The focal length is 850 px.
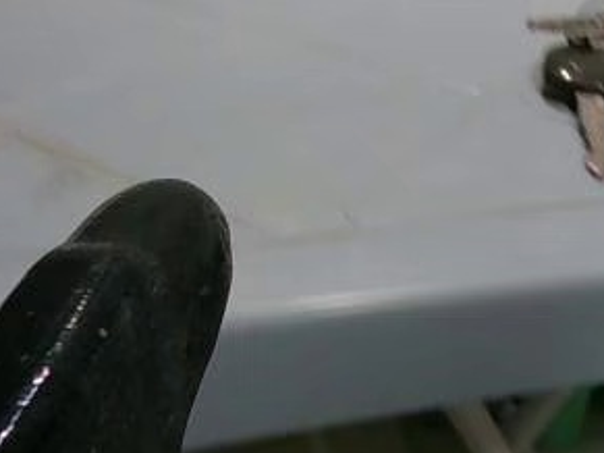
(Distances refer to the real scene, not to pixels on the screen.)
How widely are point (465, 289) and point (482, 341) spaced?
16mm

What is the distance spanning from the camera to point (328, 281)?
224 millimetres

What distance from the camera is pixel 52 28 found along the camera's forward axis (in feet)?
1.161

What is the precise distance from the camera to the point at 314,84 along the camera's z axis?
0.314m

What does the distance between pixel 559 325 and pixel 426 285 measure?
1.56 inches

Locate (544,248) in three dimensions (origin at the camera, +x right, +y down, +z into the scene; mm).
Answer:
(69, 6, 234)

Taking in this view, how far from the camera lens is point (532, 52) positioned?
1.107 feet

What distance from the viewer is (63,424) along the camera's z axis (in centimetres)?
6.6

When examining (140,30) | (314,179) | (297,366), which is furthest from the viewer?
(140,30)

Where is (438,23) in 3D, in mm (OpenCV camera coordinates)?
(60, -88, 361)

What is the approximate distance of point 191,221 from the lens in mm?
94

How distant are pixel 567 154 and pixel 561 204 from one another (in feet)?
0.101

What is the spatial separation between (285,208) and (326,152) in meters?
0.034

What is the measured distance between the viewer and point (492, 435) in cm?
55.7

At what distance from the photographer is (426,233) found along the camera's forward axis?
0.240m

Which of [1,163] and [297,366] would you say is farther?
[1,163]

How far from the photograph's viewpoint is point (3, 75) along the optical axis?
31.8 centimetres

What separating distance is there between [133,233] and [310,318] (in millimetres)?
133

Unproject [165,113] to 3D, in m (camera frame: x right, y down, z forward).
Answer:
(-0.045, -0.039, 0.296)

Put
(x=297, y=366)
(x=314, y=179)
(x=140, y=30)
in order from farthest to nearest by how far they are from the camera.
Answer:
(x=140, y=30) > (x=314, y=179) > (x=297, y=366)

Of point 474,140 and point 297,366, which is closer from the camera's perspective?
point 297,366

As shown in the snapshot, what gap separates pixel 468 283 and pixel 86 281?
0.160 m
